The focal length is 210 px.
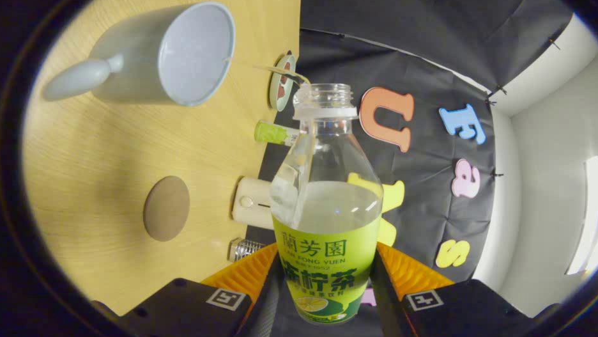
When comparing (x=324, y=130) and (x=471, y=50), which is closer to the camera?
(x=324, y=130)

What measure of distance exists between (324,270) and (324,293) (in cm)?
2.8

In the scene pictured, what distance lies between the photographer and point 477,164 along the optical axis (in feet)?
2.80

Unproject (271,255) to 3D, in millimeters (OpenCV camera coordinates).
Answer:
(-19, 65, 122)

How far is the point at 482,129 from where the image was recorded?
87.3 centimetres

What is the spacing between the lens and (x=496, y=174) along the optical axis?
0.85 metres

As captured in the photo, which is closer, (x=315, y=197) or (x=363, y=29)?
(x=315, y=197)

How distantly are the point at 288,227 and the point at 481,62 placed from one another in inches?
55.16

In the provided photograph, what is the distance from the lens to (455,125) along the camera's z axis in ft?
2.85

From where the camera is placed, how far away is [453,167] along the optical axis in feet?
2.78

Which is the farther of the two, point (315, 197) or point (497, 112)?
point (497, 112)

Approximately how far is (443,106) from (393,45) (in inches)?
18.69

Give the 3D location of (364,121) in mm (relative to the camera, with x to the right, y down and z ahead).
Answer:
(282, -233, 844)

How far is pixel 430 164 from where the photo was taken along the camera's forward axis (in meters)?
0.85

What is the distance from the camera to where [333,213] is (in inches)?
3.51

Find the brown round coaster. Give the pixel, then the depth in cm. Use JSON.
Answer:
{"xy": [167, 208], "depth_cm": 23.3}

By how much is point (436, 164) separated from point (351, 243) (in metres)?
1.00

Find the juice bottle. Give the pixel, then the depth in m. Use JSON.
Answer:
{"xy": [327, 212], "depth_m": 0.089}

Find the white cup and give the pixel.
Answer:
[161,56]

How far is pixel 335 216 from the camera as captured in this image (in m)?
0.09
